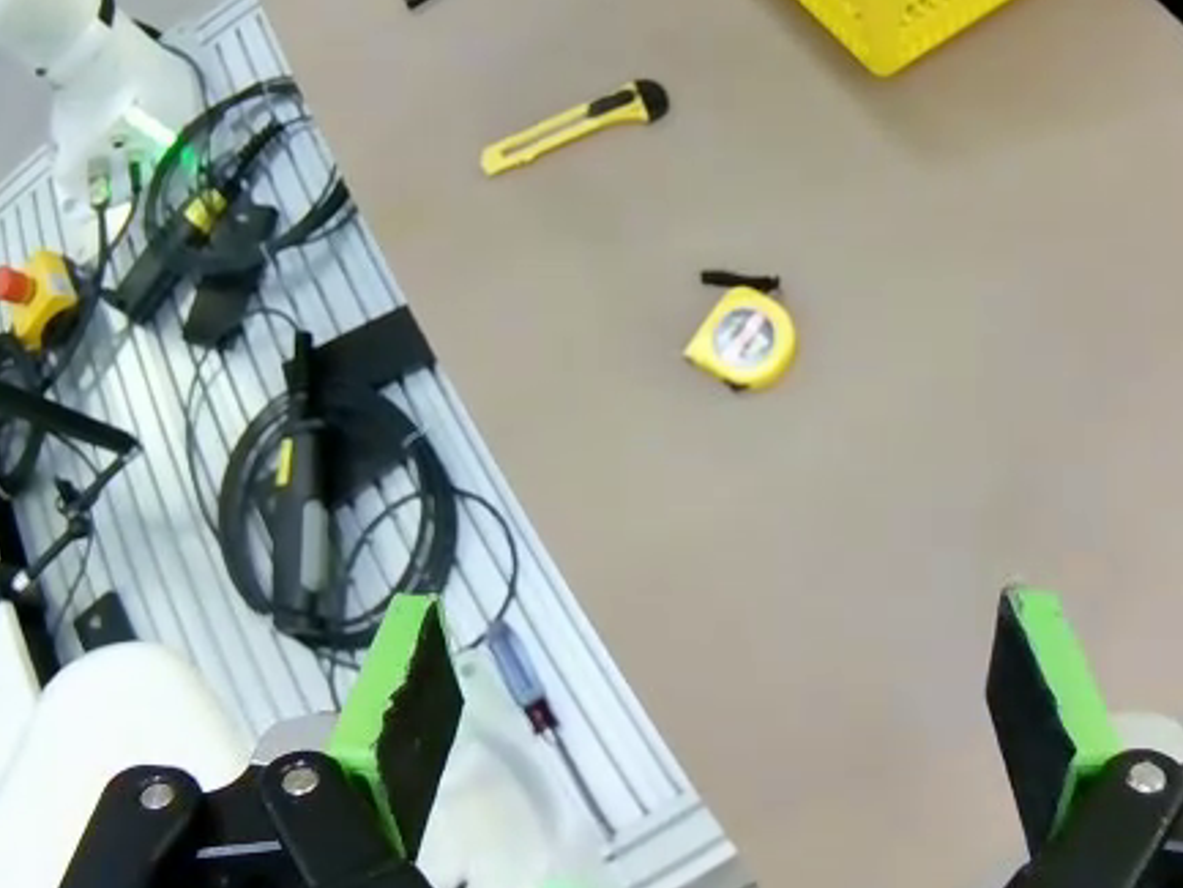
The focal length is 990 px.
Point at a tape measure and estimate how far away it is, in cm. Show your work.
Location: (747, 342)
Opposite edges: (706, 322), (797, 343)
Size in the image = √((797 - 706)² + (343 - 322)²) = 93 px
True size ≈ 5.9 cm
Depth = focal length · true size / size in the image = 990 · 5.9 / 93 = 62.8 cm
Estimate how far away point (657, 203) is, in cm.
69.0
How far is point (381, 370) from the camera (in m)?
0.82
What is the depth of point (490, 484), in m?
0.78
